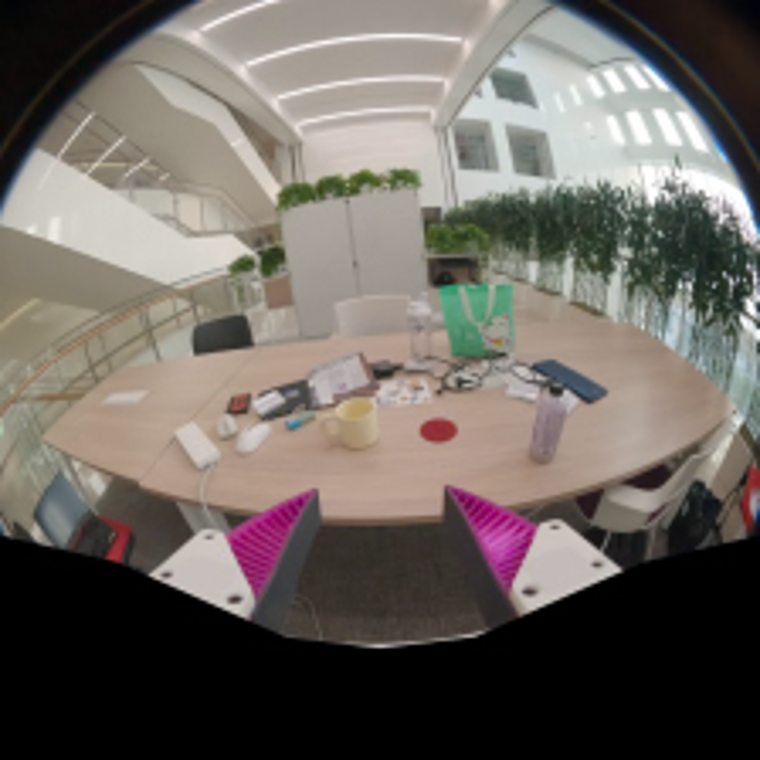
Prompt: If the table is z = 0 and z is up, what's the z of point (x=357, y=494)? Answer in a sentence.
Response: It's 0.000m up.

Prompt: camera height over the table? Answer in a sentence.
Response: It's 0.441m up.

